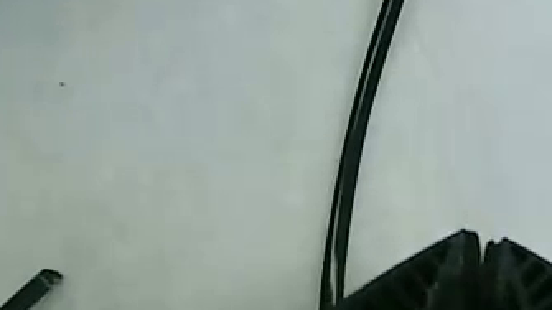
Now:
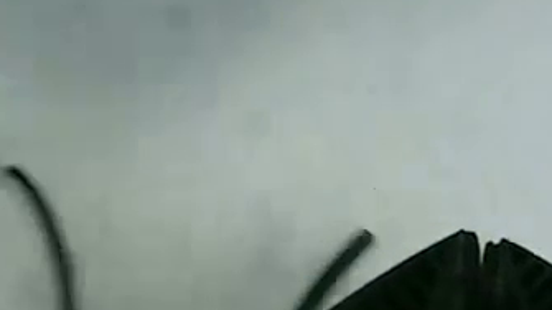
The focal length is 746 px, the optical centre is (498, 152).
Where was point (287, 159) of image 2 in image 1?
out of view
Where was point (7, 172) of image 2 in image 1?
out of view
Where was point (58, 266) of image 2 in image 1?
out of view
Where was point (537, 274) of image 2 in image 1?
on the gripper
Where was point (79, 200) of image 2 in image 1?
out of view
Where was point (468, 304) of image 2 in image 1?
on the gripper
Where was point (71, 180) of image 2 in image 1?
out of view
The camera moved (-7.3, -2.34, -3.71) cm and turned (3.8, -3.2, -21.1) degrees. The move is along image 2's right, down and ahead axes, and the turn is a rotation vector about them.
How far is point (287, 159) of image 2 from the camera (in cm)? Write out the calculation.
Match in image 1: out of view, so can't triangulate
Depth: about 24.1 cm
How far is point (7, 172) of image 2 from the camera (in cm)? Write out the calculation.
Match in image 1: out of view, so can't triangulate
Depth: about 24.7 cm
